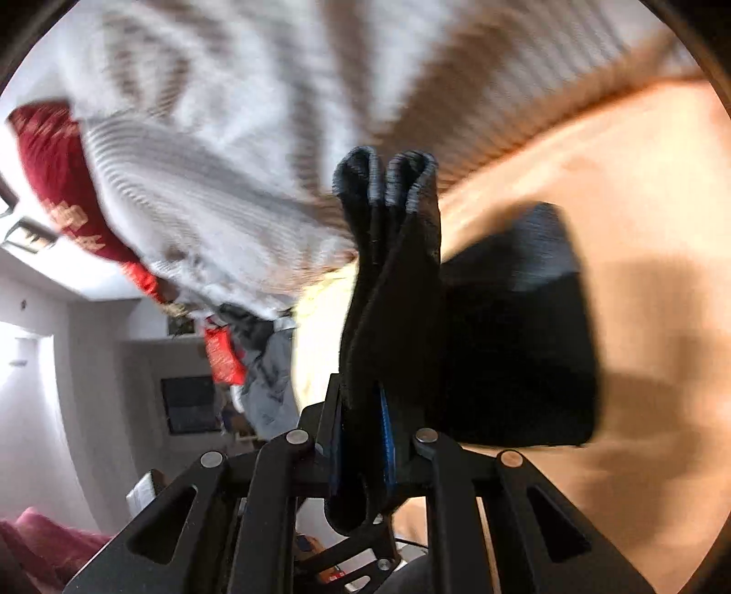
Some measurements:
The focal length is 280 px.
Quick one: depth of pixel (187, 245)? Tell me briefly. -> Pixel (187, 245) lies at roughly 51.5 cm from the camera.
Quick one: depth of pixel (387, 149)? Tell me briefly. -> Pixel (387, 149) lies at roughly 20.5 cm from the camera.
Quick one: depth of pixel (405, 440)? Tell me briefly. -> Pixel (405, 440) lies at roughly 7.7 cm from the camera.
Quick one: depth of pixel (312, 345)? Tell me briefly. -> Pixel (312, 345) lies at roughly 62.7 cm from the camera.
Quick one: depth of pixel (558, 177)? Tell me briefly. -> Pixel (558, 177) lies at roughly 16.6 cm from the camera.
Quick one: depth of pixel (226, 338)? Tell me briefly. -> Pixel (226, 338) lies at roughly 135.2 cm from the camera.
